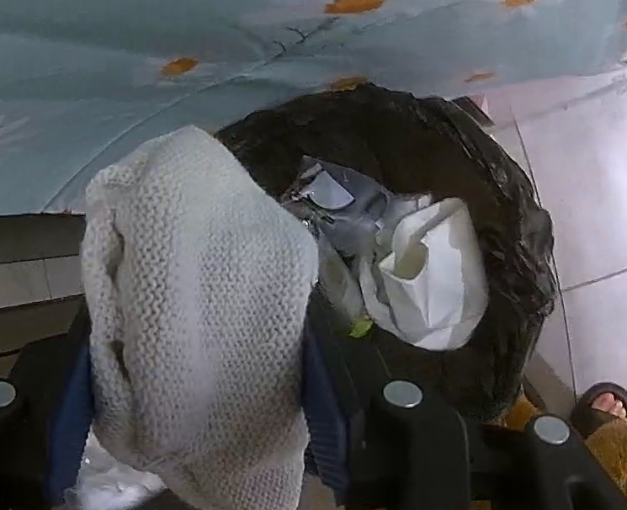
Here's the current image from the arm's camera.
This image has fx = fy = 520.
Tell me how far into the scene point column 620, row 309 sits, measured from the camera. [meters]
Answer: 0.689
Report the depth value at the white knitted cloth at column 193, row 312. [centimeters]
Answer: 9.5
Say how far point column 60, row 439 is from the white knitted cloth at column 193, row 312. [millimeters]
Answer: 35
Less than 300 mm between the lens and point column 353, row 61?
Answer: Yes.
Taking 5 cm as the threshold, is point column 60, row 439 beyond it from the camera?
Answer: Yes.
